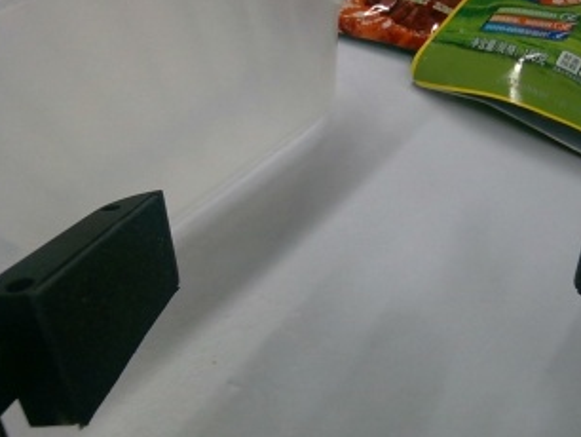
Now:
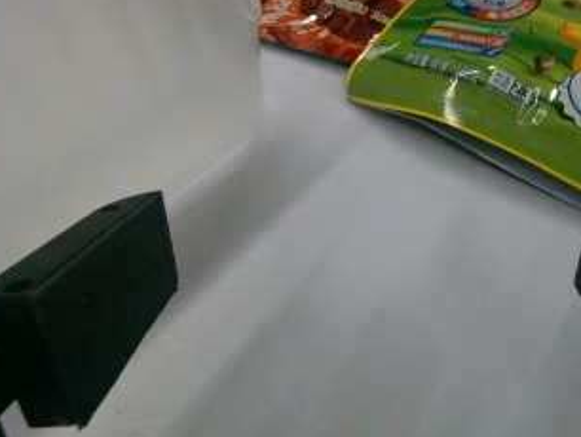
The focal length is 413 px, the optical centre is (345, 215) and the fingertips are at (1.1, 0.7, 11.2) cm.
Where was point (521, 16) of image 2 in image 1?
out of view
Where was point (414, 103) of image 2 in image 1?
[480, 85]
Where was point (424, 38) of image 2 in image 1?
[489, 25]
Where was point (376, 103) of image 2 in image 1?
[442, 87]
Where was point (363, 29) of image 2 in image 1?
[425, 19]
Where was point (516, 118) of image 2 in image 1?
out of view
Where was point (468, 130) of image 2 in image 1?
[535, 110]
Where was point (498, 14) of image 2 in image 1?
[563, 0]
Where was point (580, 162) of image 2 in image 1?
out of view
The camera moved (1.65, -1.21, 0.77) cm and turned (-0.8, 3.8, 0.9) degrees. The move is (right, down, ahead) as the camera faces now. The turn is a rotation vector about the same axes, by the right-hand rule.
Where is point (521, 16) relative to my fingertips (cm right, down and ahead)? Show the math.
Same point in image 1: out of view, so can't triangulate
Estimated depth ≈ 17.6 cm
Right of the camera ≈ 7.6 cm
Down from the camera ≈ -8.6 cm
Offset = (right, down, depth) − fingertips = (7.6, -8.6, 17.6) − (1.1, 0.7, 11.2) = (6.5, -9.3, 6.4) cm
Would closing now pinch that exact spot? no
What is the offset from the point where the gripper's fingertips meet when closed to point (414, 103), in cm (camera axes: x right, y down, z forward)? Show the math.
Same point in image 1: (480, 85)
Lens distortion: small
With the camera's turn undone = (480, 85) rotated by (0.8, -3.8, -0.9) degrees = (449, 79)
Shift in x = 449 − 414 = 35 px
Pixels from centre = 449 − 345 = 104 px
Depth = (focal length × move right − pixels from centre × move ahead) ÷ shift = (413 × 1.65 − 104 × 0.77) ÷ 35 = (681.45 − 80.08) ÷ 35 = 601.37 ÷ 35 = 17.2 cm
Right of the camera = (x − centre x) × depth ÷ focal length = (414 − 345) × 17.2 ÷ 413 = 2.9 cm
Down from the camera = (y − centre y) × depth ÷ focal length = (103 − 215) × 17.2 ÷ 413 = -4.7 cm
Offset = (right, down, depth) − fingertips = (2.9, -4.7, 17.2) − (1.1, 0.7, 11.2) = (1.8, -5.4, 6.0) cm
Would closing now pinch that exact spot? no
